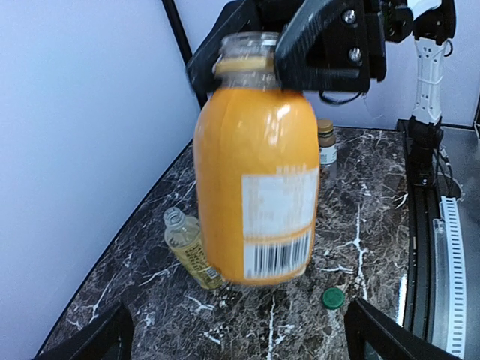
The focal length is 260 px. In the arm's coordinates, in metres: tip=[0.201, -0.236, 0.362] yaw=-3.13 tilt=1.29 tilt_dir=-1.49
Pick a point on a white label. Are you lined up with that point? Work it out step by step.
White label: at (279, 202)
Going straight down, the gripper lands: below the picture
Error right in the picture: about 0.022 m
Error up in the picture: about 0.042 m
Picture right, in the arm's axes = (cos(yaw), sin(yaw)) = (cos(-3.13), sin(-3.13)) = (-1.000, -0.012)
Picture up, in the arm's axes = (-sin(yaw), cos(yaw)) = (0.012, -1.000)
Move = error right * picture right + error up * picture up = 0.022 * (-1.000, -0.012) + 0.042 * (0.012, -1.000) = (-0.021, -0.042) m
Goal = tip + move = (0.201, -0.236) + (-0.021, -0.042) = (0.180, -0.278) m
Length of the move = sqrt((-0.021)^2 + (-0.042)^2) = 0.047 m
Lined up (within 0.02 m)? 0.047 >= 0.02, so no
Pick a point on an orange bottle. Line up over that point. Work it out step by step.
Orange bottle: at (257, 150)
Going straight down, the gripper lands: below the picture
Error right in the picture: about 0.018 m
Error up in the picture: about 0.051 m
Picture right, in the arm's axes = (cos(yaw), sin(yaw)) = (cos(-3.13), sin(-3.13)) = (-1.000, -0.012)
Picture up, in the arm's axes = (-sin(yaw), cos(yaw)) = (0.012, -1.000)
Move = error right * picture right + error up * picture up = 0.018 * (-1.000, -0.012) + 0.051 * (0.012, -1.000) = (-0.017, -0.051) m
Goal = tip + move = (0.201, -0.236) + (-0.017, -0.051) = (0.184, -0.287) m
Length of the move = sqrt((-0.017)^2 + (-0.051)^2) = 0.054 m
Lined up before the move (within 0.02 m)? 0.054 >= 0.02, so no
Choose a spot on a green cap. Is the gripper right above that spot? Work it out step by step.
Green cap: at (334, 296)
Going straight down, the gripper lands: below the picture
Error right in the picture: about 0.089 m
Error up in the picture: about 0.134 m
Picture right, in the arm's axes = (cos(yaw), sin(yaw)) = (cos(-3.13), sin(-3.13)) = (-1.000, -0.012)
Picture up, in the arm's axes = (-sin(yaw), cos(yaw)) = (0.012, -1.000)
Move = error right * picture right + error up * picture up = 0.089 * (-1.000, -0.012) + 0.134 * (0.012, -1.000) = (-0.087, -0.135) m
Goal = tip + move = (0.201, -0.236) + (-0.087, -0.135) = (0.114, -0.371) m
Length of the move = sqrt((-0.087)^2 + (-0.135)^2) = 0.161 m
Lined up (within 0.02 m)? 0.161 >= 0.02, so no
